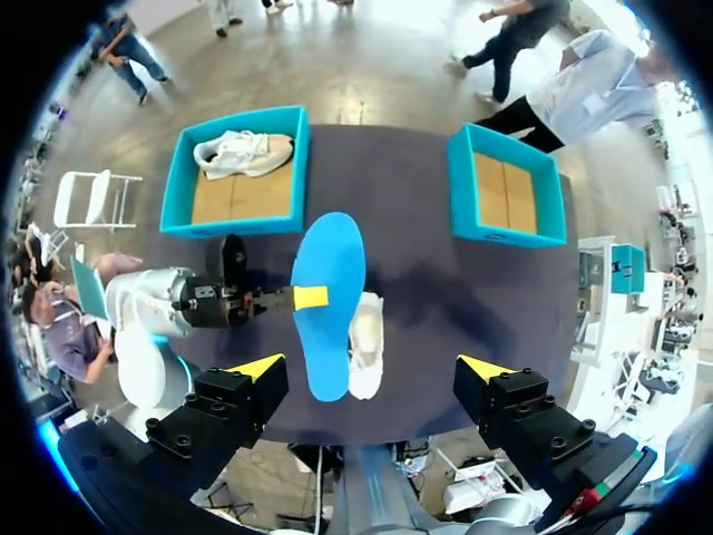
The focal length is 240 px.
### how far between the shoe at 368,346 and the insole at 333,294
29.5 cm

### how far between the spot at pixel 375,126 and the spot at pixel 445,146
22.2 cm

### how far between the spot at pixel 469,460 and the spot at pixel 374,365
201.5 cm

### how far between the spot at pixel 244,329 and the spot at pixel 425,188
63.7 cm

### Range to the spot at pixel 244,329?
56.1 cm

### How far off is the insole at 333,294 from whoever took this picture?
27.6 cm

